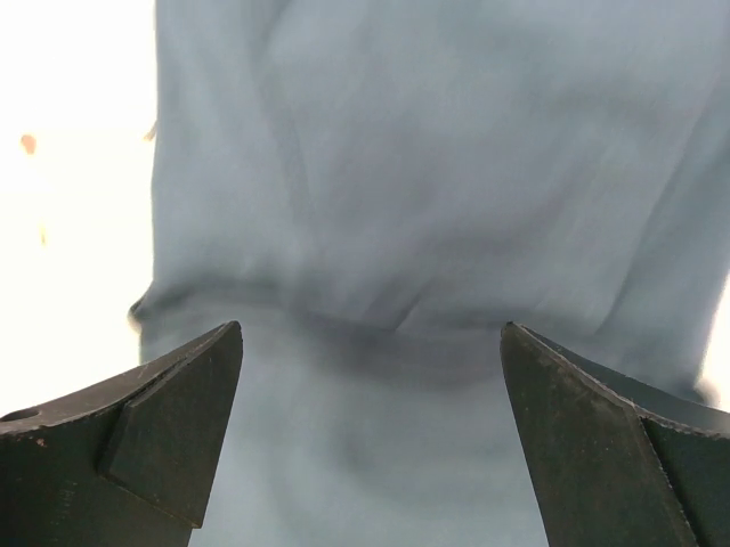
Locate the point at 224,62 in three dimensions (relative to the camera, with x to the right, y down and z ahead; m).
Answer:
(-0.064, -0.093, 0.189)

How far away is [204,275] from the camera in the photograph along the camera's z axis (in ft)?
0.688

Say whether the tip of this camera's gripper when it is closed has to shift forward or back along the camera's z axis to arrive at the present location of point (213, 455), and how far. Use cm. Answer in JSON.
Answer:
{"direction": "back", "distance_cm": 2.7}

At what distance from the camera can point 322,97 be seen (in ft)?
0.599

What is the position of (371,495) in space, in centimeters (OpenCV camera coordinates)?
(-0.1, 10.2, 21.2)

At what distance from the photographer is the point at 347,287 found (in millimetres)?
195

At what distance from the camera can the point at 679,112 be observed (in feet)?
0.511

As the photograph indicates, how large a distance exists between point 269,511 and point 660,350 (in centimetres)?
19.6

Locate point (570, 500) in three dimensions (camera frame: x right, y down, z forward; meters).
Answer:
(0.042, 0.048, 0.096)

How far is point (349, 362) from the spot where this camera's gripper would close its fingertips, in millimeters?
56

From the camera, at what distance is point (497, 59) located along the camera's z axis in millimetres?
166

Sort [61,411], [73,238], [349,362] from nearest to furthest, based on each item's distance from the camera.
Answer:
[61,411] < [349,362] < [73,238]

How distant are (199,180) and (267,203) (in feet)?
0.114

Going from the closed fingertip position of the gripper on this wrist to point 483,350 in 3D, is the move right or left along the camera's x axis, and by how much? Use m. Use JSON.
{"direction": "right", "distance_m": 0.047}

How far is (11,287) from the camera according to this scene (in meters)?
0.238

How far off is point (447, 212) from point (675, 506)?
0.430ft

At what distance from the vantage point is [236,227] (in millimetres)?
201

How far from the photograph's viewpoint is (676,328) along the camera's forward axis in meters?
0.169

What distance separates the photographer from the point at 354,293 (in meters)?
0.195

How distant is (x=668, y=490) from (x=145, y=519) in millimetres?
92

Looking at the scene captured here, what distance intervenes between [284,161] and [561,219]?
115 mm

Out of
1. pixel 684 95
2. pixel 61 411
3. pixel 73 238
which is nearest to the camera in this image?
pixel 61 411

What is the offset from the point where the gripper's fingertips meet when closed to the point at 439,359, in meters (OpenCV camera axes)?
(0.029, 0.016, 0.043)

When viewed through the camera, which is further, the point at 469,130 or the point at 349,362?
the point at 349,362

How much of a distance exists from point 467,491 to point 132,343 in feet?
0.585

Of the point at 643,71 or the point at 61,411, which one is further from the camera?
the point at 643,71

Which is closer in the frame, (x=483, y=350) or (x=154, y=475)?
(x=154, y=475)
